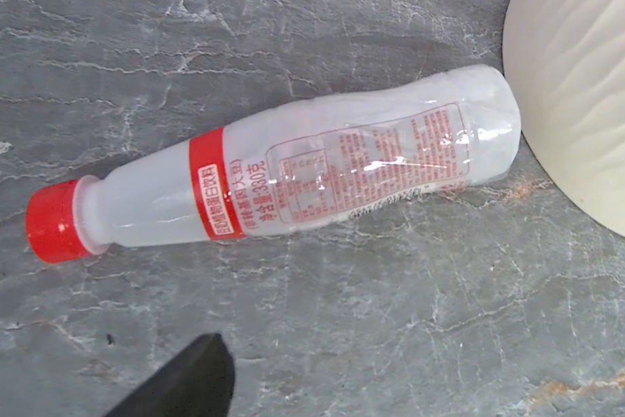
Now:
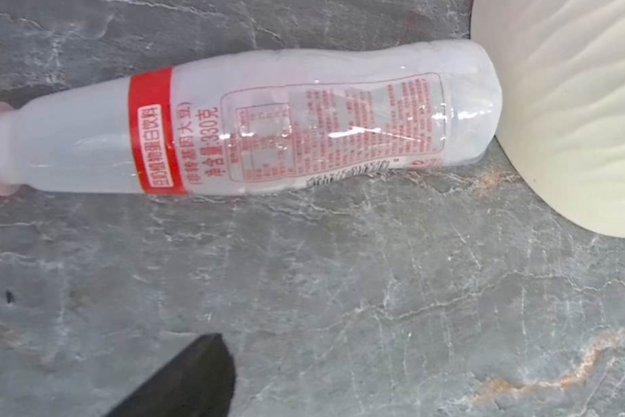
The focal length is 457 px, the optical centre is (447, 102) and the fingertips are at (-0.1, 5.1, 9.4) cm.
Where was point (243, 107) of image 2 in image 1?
[286, 158]
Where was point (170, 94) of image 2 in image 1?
[223, 152]
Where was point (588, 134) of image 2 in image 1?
out of view
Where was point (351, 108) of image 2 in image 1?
[379, 146]
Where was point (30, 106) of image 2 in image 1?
[112, 175]
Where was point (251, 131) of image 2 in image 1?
[295, 176]
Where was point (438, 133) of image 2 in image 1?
[462, 158]
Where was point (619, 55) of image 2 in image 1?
out of view
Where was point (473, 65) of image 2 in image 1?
[490, 90]
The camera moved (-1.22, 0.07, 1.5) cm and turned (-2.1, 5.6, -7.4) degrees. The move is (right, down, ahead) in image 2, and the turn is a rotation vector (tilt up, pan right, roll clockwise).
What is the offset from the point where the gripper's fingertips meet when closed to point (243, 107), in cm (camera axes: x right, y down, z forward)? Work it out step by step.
Same point in image 1: (286, 158)
Lens distortion: small
Corrected for the turn = (286, 158) rotated by (2.1, -5.6, 7.4) degrees = (229, 118)
Shift in x = 229 − 243 = -14 px
Pixels from centre = 229 − 447 = -218 px
Depth = (focal length × move right − pixels from centre × move ahead) ÷ shift = (457 × (-1.22) − (-218) × 1.5) ÷ (-14) = (-557.54 − (-327)) ÷ (-14) = -230.54 ÷ (-14) = 16.5 cm
Right of the camera = (x − centre x) × depth ÷ focal length = (243 − 447) × 16.5 ÷ 457 = -7.4 cm
Down from the camera = (y − centre y) × depth ÷ focal length = (107 − 102) × 16.5 ÷ 457 = 0.2 cm
Offset = (right, down, depth) − fingertips = (-7.4, 0.2, 16.5) − (-0.1, 5.1, 9.4) = (-7.3, -4.9, 7.1) cm
Between the fingers? no
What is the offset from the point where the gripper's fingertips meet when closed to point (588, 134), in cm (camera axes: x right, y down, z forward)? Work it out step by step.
Same point in image 1: out of view, so can't triangulate
Depth by eye ≈ 21.3 cm
Right of the camera = (x − centre x) × depth ÷ focal length = (588 − 447) × 21.3 ÷ 457 = 6.6 cm
Down from the camera = (y − centre y) × depth ÷ focal length = (134 − 102) × 21.3 ÷ 457 = 1.5 cm
Offset = (right, down, depth) − fingertips = (6.6, 1.5, 21.3) − (-0.1, 5.1, 9.4) = (6.7, -3.6, 11.9) cm
Between the fingers? no
